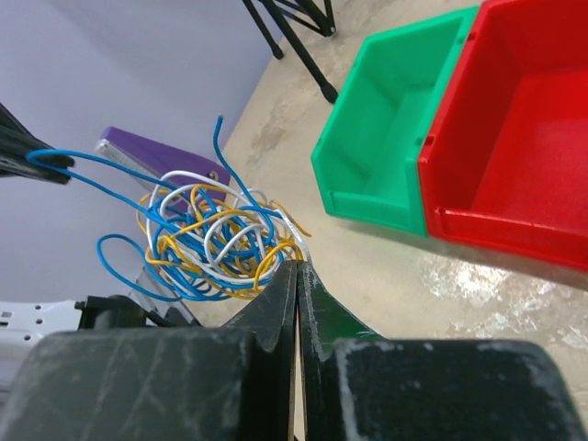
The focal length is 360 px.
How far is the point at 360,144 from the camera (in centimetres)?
37.7

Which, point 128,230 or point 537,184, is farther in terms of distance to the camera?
point 128,230

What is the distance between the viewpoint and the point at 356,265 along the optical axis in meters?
0.36

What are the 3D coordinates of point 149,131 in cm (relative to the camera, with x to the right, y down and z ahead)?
(-28.7, -17.8, 67.8)

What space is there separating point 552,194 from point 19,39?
0.72 metres

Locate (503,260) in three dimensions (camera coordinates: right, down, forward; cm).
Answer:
(15.0, 2.6, 26.7)

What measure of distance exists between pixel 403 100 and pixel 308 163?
0.481 ft

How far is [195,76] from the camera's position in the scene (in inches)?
27.63

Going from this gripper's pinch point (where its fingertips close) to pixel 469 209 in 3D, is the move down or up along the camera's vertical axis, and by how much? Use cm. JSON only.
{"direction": "up", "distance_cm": 3.2}

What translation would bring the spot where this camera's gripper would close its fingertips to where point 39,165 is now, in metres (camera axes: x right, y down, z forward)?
(-0.106, -0.043, -0.003)

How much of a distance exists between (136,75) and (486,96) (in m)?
0.60

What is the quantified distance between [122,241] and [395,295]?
571 millimetres

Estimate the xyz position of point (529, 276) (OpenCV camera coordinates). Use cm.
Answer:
(16.0, 3.5, 25.0)

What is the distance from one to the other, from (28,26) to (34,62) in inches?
1.98

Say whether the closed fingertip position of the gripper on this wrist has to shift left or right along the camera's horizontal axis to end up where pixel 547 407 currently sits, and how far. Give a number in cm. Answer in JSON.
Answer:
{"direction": "right", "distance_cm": 2.2}

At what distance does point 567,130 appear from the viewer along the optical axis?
26.8 centimetres

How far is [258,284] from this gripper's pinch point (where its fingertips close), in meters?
0.02

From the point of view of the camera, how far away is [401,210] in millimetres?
296

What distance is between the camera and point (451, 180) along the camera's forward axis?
27.1 cm

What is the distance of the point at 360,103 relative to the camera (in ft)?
1.20

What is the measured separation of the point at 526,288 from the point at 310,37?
55.8 centimetres

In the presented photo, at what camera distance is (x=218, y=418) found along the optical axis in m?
0.03

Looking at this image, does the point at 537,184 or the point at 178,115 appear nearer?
the point at 537,184

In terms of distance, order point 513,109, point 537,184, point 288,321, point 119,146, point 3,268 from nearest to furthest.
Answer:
point 288,321, point 537,184, point 513,109, point 119,146, point 3,268

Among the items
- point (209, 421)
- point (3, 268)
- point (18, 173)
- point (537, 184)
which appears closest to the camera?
point (209, 421)

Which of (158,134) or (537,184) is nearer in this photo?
(537,184)

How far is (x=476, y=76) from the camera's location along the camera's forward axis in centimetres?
26.9
